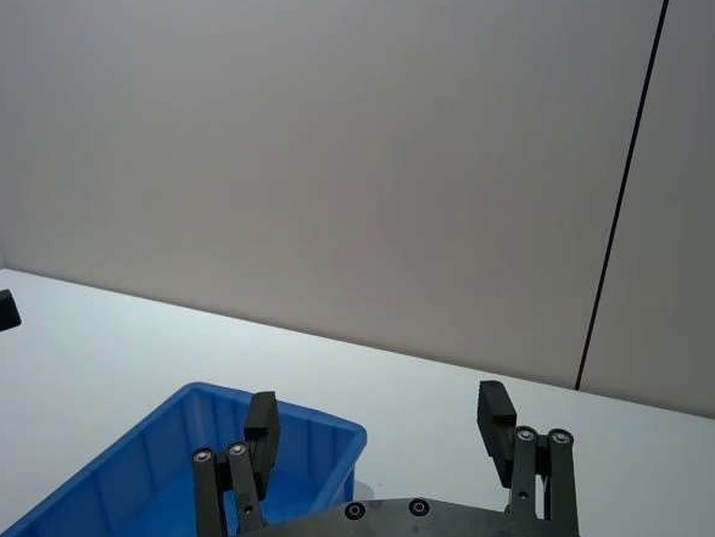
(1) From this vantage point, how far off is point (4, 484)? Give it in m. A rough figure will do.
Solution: approximately 0.42 metres
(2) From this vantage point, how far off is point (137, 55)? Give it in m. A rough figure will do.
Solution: approximately 0.61 metres
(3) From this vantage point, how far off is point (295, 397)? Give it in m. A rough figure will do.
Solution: approximately 0.54 metres
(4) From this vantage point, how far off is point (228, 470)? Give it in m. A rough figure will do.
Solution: approximately 0.14 metres
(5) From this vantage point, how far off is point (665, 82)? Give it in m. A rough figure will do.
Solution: approximately 0.42 metres
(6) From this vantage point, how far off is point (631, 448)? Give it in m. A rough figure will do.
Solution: approximately 0.46 metres
